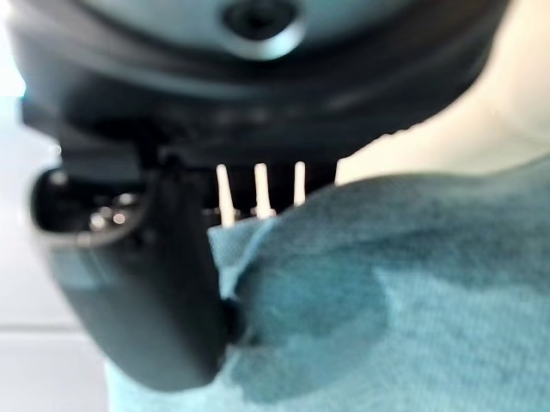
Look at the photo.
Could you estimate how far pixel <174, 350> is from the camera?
7.2 centimetres
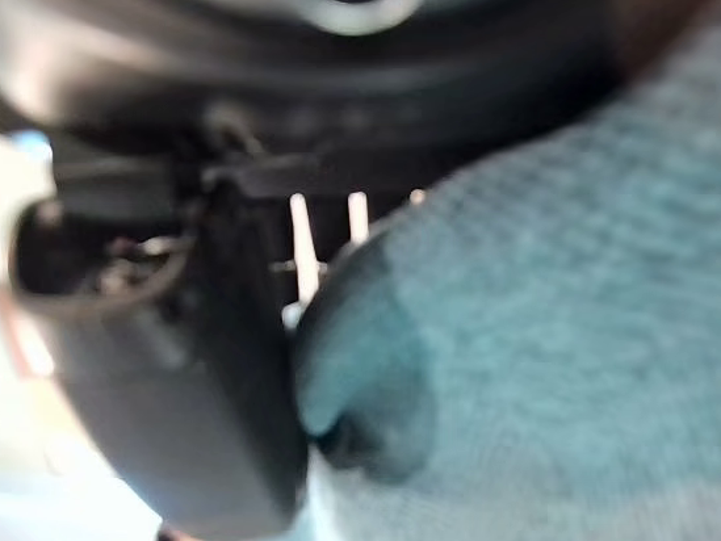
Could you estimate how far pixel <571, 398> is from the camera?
6.2 centimetres
